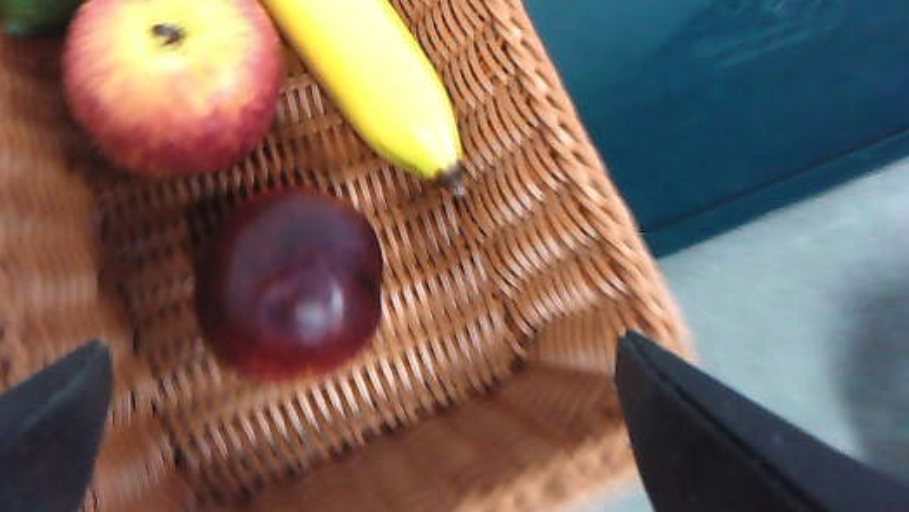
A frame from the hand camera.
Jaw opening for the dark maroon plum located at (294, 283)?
I'd estimate 5.8 cm.

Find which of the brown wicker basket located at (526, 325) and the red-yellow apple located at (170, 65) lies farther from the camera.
The farther one is the brown wicker basket.

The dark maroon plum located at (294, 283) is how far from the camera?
Depth: 22.9 cm.

